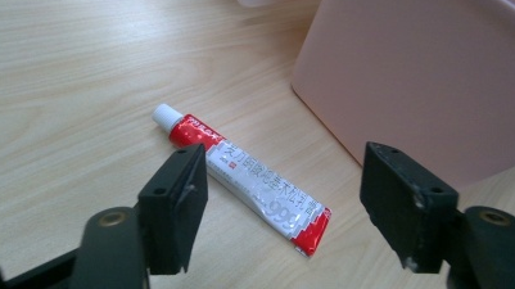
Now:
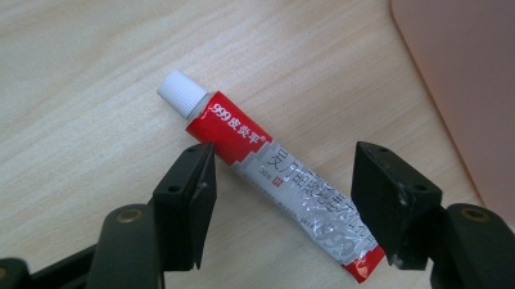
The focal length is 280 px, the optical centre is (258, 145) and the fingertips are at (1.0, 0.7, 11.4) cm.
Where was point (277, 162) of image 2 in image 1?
[231, 151]
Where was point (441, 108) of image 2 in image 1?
[339, 138]
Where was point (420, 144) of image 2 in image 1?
[332, 159]
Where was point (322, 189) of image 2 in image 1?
[265, 171]
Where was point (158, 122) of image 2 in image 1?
[148, 142]
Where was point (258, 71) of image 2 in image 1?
[217, 116]
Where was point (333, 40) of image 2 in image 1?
[261, 103]
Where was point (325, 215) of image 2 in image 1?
[270, 192]
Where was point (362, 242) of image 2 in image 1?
[302, 214]
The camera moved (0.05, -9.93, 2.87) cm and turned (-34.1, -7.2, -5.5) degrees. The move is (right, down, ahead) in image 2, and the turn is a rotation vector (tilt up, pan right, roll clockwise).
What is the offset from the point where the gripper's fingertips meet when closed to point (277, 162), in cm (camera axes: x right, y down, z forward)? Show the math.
In image 1: (231, 151)
Lens distortion: small
With the camera's turn undone = (231, 151) rotated by (34.1, 7.2, 5.5) degrees = (274, -37)
Disparity in y = -37 - 162 = -199 px
Pixels from centre = -37 - 145 = -182 px
Depth = (focal length * move down - pixels from centre * move ahead) / disparity = (280 * (-9.93) - (-182) * 2.87) / (-199) = (-2780.4 - (-522.34)) / (-199) = -2258.06 / (-199) = 11.3 cm
Right of the camera = (x - centre x) * depth / focal length = (277 - 258) * 11.3 / 280 = 0.8 cm
Down from the camera = (y - centre y) * depth / focal length = (162 - 145) * 11.3 / 280 = 0.7 cm
Offset = (right, down, depth) - fingertips = (0.8, 0.7, 11.3) - (1.0, 0.7, 11.4) = (-0.2, 0.0, -0.1) cm
Between the fingers? yes
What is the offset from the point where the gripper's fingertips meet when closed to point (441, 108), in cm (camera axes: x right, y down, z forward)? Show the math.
In image 1: (339, 138)
Lens distortion: small
With the camera's turn undone = (339, 138) rotated by (34.1, 7.2, 5.5) degrees = (413, -47)
Disparity in y = -47 - 108 = -155 px
Pixels from centre = -47 - 145 = -192 px
Depth = (focal length * move down - pixels from centre * move ahead) / disparity = (280 * (-9.93) - (-192) * 2.87) / (-155) = (-2780.4 - (-551.04)) / (-155) = -2229.36 / (-155) = 14.4 cm
Right of the camera = (x - centre x) * depth / focal length = (441 - 258) * 14.4 / 280 = 9.4 cm
Down from the camera = (y - centre y) * depth / focal length = (108 - 145) * 14.4 / 280 = -1.9 cm
Offset = (right, down, depth) - fingertips = (9.4, -1.9, 14.4) - (1.0, 0.7, 11.4) = (8.4, -2.6, 3.0) cm
Between the fingers? no
